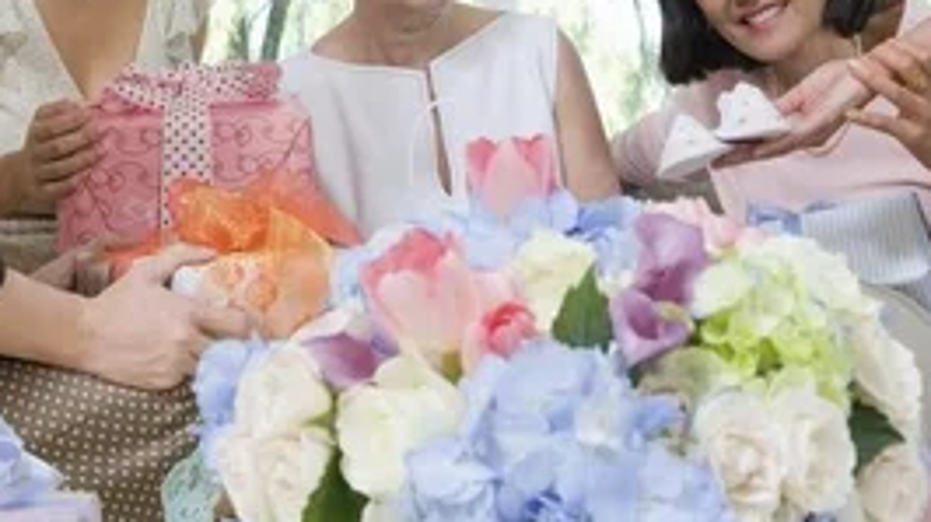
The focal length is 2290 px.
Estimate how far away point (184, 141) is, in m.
2.453
